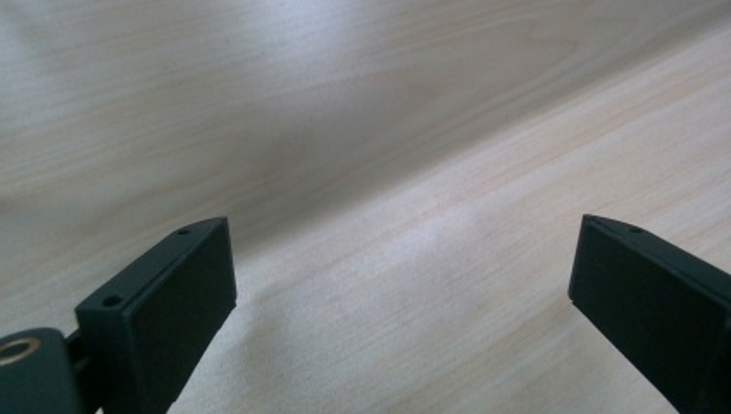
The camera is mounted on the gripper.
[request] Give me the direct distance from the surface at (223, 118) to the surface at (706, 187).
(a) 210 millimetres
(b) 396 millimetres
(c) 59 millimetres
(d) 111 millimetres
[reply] a
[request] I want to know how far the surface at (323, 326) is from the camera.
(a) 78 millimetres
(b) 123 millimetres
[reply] b
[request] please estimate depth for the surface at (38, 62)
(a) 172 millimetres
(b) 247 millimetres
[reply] a
